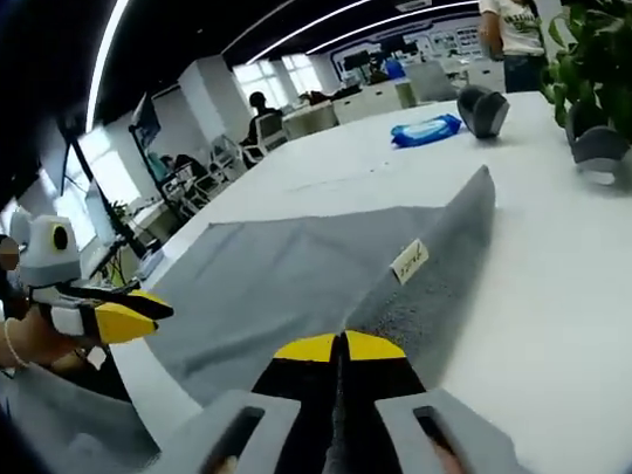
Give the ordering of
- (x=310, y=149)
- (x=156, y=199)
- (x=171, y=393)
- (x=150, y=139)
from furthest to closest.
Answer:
1. (x=156, y=199)
2. (x=150, y=139)
3. (x=310, y=149)
4. (x=171, y=393)

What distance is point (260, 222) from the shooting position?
0.523 meters

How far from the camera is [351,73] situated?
489.3cm

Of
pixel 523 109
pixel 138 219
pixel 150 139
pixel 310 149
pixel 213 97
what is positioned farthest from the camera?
pixel 213 97

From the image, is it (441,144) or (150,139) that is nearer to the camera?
(441,144)

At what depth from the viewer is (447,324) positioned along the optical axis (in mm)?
179

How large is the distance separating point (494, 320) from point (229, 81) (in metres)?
5.038

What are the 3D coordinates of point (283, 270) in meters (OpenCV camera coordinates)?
(-0.045, 0.048, 0.347)

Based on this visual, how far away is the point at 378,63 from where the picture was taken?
4691mm

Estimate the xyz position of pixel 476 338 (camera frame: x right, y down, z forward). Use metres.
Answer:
(0.127, 0.085, 0.157)

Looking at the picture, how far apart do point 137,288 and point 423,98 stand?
2236 millimetres

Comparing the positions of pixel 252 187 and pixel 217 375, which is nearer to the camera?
pixel 217 375

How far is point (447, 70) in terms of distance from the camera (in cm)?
187.4

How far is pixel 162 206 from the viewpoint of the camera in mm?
1999

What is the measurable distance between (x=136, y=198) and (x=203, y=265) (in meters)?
4.596

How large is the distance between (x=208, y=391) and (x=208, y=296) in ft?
0.598

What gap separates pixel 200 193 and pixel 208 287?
7.748 ft

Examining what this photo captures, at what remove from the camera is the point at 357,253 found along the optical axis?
0.311 m

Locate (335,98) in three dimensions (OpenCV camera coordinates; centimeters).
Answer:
(21.4, -166.0, 265.3)

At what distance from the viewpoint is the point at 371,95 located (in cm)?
234.3

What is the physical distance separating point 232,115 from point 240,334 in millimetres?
4508

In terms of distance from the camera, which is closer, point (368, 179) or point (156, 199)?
point (368, 179)

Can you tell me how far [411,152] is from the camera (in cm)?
49.5
